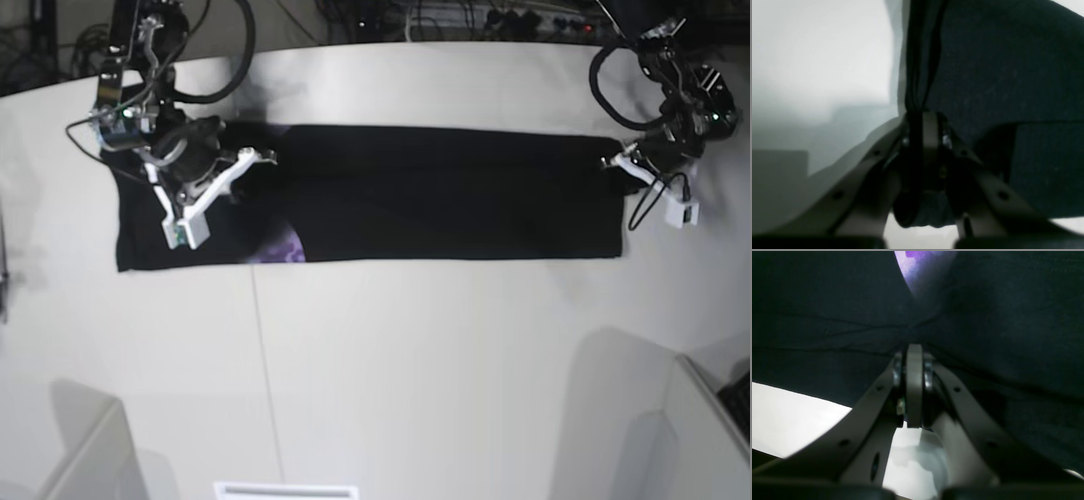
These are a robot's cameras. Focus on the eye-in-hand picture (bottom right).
> Tell me: pixel (983, 439) or the shirt located at (800, 320), which is nearer the camera?
pixel (983, 439)
> What's the range from the camera to pixel (995, 353) (cm)? Number only.
16.1
> What's the distance to pixel (769, 347) from the camera position (cm)? Number only.
23.1
> Which is closer: pixel (1024, 460), pixel (955, 282)?
pixel (1024, 460)
